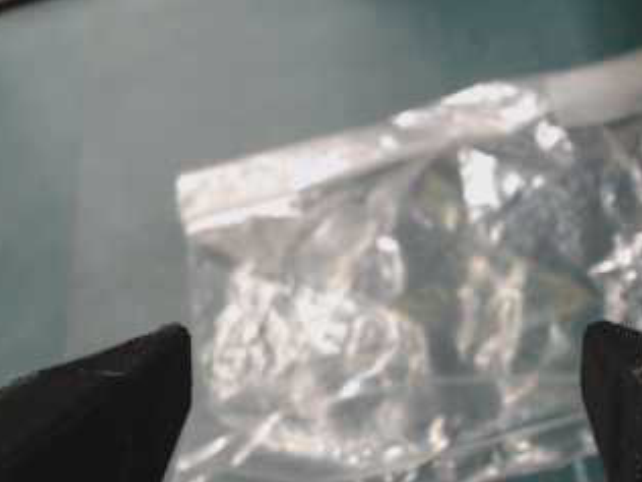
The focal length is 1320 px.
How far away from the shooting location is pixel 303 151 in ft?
2.026

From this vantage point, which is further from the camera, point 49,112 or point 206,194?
point 49,112

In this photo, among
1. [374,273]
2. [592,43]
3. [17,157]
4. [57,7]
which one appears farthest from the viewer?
[57,7]

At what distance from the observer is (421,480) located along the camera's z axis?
46.5 cm

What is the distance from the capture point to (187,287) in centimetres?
58.2

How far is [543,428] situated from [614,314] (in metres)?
0.054

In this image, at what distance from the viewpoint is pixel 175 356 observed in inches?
6.04

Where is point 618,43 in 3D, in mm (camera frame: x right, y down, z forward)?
(136, -90, 604)

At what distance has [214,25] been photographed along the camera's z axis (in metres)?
0.734

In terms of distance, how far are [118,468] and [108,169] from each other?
0.543 meters

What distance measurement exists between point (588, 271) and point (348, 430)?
0.363 feet

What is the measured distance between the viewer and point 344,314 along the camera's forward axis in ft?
1.745

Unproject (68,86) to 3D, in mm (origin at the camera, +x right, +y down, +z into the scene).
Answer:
(-139, -85, 740)

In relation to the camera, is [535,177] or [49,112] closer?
[535,177]

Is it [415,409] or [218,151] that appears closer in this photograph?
[415,409]

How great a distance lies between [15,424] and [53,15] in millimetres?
716

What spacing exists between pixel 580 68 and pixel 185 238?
195 millimetres

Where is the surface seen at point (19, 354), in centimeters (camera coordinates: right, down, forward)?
(-13.4, 5.1, 58.9)

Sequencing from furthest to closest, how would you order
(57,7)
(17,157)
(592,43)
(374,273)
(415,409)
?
(57,7)
(17,157)
(592,43)
(374,273)
(415,409)

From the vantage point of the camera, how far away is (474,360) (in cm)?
49.3

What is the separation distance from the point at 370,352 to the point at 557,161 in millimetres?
119

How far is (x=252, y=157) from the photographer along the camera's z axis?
0.629 meters

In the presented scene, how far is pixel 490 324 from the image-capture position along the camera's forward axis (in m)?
0.503
